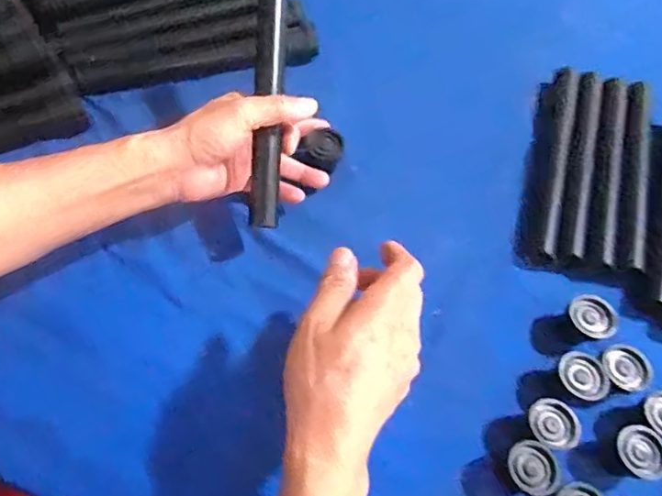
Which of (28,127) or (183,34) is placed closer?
(28,127)

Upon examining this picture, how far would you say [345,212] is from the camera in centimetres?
51.3

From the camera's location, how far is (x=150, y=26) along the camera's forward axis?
0.56m

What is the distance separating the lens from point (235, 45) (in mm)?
565

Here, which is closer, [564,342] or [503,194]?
[564,342]

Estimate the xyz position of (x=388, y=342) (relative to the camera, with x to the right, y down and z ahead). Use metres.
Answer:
(0.033, 0.056, 0.324)

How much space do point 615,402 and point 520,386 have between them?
0.226ft

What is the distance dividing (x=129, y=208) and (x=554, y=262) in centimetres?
35.8

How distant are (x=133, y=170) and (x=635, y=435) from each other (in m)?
0.41

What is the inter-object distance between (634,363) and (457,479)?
160 mm

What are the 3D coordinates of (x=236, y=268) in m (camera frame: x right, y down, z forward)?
(-0.084, 0.018, 0.473)

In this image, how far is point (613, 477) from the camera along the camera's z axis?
1.394 ft

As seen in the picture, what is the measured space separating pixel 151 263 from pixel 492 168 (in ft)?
1.09

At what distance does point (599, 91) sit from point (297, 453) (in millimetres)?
466

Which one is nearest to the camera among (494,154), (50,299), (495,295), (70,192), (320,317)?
(320,317)

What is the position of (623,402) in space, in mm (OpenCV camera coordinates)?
(222, 120, 444)

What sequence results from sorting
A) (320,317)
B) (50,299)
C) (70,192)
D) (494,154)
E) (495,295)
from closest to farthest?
(320,317) < (70,192) < (50,299) < (495,295) < (494,154)

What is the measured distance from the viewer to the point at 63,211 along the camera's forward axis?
38.1 cm

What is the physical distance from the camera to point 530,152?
0.55 meters

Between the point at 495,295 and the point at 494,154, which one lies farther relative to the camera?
the point at 494,154

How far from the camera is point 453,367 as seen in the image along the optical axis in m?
0.46

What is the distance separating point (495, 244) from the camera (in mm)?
503

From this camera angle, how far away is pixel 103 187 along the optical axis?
1.293 feet
